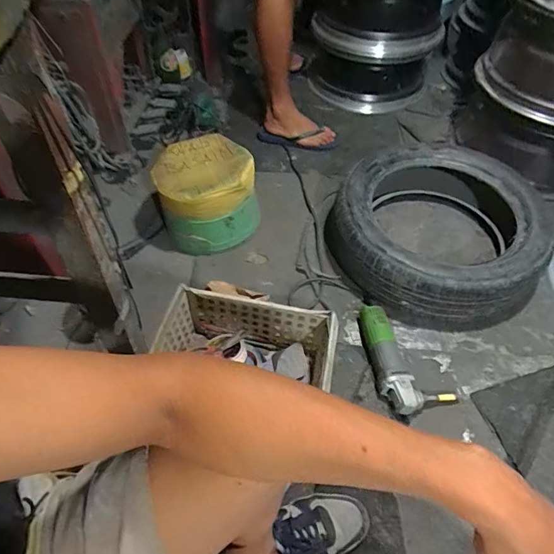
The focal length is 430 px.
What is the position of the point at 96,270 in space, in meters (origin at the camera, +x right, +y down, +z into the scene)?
(-0.248, -0.008, 0.580)

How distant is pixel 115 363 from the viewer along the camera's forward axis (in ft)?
0.950

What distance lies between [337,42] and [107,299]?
4.431 ft

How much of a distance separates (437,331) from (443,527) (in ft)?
1.326

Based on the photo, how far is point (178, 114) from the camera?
149.2cm

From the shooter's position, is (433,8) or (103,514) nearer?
(103,514)

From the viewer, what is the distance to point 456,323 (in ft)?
3.140

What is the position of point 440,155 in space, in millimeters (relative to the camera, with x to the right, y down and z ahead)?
(448, -332, 1186)

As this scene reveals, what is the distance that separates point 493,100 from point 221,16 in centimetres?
114.0

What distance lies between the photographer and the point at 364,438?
288mm

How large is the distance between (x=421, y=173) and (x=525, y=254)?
38.9cm

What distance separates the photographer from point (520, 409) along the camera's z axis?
2.818ft

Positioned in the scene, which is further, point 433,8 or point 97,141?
point 433,8

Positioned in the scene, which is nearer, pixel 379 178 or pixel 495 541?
pixel 495 541

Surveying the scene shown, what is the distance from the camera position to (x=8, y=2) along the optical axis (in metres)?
0.351

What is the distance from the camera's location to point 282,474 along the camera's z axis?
298mm

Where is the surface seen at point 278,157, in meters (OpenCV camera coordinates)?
(0.006, -0.389, 1.399)

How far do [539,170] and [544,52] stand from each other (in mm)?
305

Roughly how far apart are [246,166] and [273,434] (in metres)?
0.860

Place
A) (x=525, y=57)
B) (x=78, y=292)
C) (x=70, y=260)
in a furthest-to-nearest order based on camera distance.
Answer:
(x=525, y=57) > (x=78, y=292) > (x=70, y=260)

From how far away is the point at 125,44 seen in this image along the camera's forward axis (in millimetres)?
1444

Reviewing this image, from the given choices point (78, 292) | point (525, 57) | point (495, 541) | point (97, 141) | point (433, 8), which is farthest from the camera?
point (433, 8)

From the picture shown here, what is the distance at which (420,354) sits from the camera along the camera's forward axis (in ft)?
3.050
